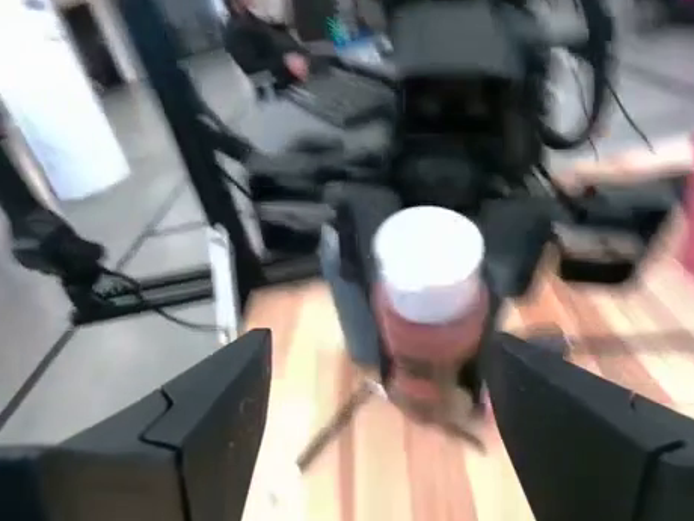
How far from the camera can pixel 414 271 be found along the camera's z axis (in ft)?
0.424

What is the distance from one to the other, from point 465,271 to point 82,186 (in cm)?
428.9

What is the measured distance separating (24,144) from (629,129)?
4115mm

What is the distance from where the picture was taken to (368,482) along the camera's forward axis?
15.48 inches

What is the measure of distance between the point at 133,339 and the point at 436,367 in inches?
88.84

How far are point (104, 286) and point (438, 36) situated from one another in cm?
65.0

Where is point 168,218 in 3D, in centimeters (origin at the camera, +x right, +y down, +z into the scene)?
(-118.1, -27.9, 320.7)

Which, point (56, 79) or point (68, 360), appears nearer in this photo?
point (68, 360)

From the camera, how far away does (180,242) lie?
284.8 centimetres

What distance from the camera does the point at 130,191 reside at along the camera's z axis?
3.879m

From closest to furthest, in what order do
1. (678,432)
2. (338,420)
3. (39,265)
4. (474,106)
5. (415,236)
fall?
(678,432)
(415,236)
(474,106)
(338,420)
(39,265)

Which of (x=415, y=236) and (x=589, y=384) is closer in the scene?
(x=589, y=384)

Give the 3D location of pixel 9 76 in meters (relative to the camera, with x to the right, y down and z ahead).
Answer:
(-2.314, -1.264, 3.286)

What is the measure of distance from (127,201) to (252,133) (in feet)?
9.624

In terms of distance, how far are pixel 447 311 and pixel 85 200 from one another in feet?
14.518

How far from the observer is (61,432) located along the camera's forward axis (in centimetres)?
173.4

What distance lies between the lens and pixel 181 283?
716mm

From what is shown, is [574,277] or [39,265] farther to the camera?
[39,265]

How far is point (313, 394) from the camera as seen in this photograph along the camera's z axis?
0.492 metres

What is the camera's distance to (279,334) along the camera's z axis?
589 mm

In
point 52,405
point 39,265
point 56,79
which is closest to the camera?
point 39,265

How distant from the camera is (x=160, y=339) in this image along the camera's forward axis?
2.111 m

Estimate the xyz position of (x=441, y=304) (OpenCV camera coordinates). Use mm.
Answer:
(25, 12, 132)
